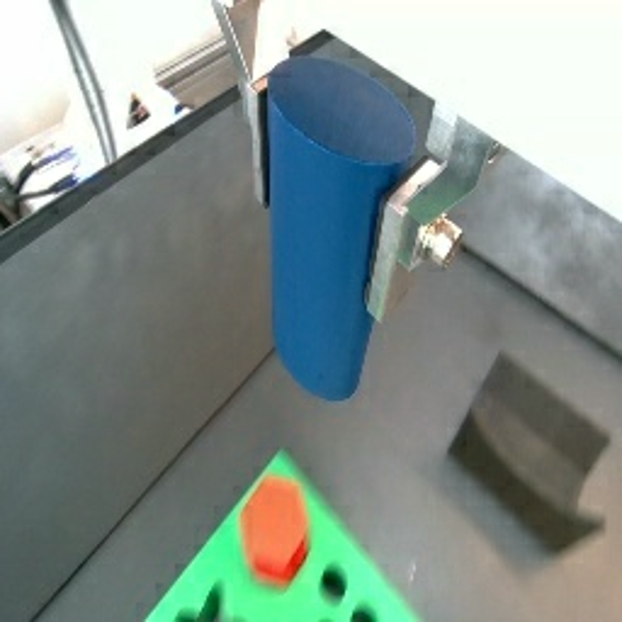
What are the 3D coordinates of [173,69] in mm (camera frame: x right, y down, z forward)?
(-280, -395, 813)

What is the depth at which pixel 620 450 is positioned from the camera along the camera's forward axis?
41.3 cm

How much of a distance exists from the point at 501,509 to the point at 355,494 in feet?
0.487

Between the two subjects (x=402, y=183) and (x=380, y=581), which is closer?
(x=402, y=183)

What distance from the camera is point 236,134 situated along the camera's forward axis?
43.9 centimetres

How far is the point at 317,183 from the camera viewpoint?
0.117 metres

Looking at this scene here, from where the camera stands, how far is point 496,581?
0.354 m

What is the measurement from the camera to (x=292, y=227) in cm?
13.2

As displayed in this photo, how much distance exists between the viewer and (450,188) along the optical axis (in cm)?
10.2

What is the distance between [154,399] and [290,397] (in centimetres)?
14.9

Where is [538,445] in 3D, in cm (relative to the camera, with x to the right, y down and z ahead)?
(25.4, 10.7, 40.8)

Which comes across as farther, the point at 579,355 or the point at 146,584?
the point at 579,355

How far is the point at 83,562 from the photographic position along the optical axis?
1.183 ft

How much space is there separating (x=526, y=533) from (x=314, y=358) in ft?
1.106

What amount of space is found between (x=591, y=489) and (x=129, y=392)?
481 mm

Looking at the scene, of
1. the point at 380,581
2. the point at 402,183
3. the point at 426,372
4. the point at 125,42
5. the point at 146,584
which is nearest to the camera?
the point at 402,183

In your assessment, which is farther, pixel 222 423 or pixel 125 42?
pixel 125 42

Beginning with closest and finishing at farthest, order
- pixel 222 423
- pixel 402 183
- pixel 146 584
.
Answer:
pixel 402 183, pixel 146 584, pixel 222 423

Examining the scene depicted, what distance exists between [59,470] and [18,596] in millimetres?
83

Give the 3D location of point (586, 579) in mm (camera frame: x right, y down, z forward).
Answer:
(266, 187, 355)

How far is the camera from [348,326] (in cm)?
15.3

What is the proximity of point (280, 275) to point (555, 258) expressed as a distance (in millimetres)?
483

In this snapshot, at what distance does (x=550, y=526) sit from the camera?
0.348m
